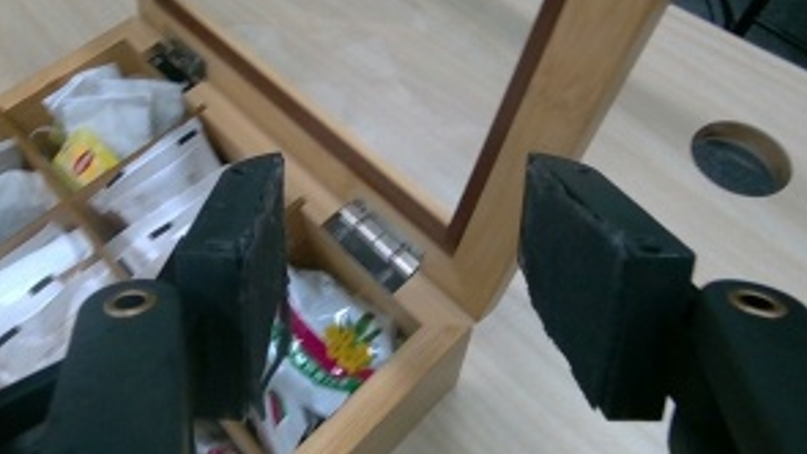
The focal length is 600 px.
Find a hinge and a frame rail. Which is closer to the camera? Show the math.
Hinge: at (370, 239), depth ≈ 22.4 cm
Frame rail: at (578, 64), depth ≈ 14.0 cm
Comparison: 14.0 < 22.4
Answer: frame rail
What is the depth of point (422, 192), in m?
0.214
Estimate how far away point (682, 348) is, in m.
0.069
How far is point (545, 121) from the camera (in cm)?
15.3
